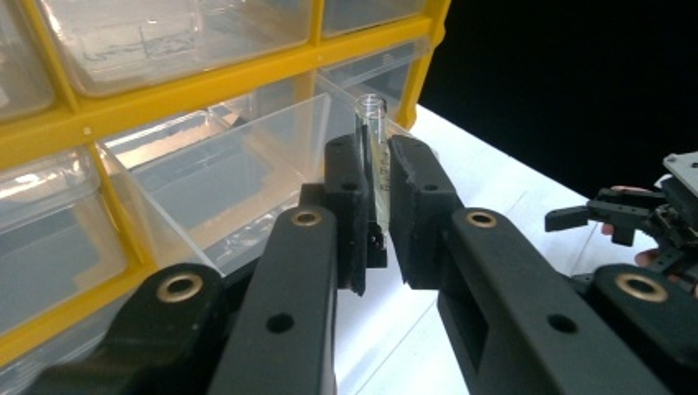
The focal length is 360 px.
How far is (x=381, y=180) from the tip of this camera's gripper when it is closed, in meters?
0.005

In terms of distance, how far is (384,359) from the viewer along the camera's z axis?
30.0cm

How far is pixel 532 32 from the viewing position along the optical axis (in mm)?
729

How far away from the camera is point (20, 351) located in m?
0.17

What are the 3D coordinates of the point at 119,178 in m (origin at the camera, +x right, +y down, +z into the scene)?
(-0.097, -0.008, 0.149)

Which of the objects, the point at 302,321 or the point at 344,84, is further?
the point at 344,84

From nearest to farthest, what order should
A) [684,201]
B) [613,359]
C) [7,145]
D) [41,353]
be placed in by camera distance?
[613,359]
[7,145]
[41,353]
[684,201]

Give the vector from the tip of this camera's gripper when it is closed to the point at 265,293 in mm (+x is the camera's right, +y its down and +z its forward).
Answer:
(-18, 20, -49)

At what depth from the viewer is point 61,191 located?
139 mm

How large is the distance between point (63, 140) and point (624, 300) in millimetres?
169

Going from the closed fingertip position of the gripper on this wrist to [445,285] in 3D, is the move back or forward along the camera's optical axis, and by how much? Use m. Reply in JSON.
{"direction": "back", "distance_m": 0.022}

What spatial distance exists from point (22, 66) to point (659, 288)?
0.583ft

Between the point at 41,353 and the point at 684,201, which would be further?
the point at 684,201

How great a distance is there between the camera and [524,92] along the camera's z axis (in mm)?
796

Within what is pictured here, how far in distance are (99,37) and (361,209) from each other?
0.12 m

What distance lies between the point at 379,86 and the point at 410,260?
0.22m

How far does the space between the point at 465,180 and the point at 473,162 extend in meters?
0.05

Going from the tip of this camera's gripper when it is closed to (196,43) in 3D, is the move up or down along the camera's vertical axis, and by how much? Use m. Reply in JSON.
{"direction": "up", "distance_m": 0.062}

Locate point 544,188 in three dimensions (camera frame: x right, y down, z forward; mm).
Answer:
(283, -14, 517)

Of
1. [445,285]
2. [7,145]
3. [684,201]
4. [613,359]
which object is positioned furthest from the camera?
[684,201]

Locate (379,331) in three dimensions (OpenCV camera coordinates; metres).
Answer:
(0.027, 0.119, 0.316)

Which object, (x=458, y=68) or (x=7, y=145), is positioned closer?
(x=7, y=145)

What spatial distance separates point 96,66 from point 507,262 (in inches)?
5.91

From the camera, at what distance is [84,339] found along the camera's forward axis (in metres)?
0.19

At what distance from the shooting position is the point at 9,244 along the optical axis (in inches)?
5.58

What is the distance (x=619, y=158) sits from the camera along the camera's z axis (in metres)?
0.72

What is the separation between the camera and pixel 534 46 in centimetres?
74.0
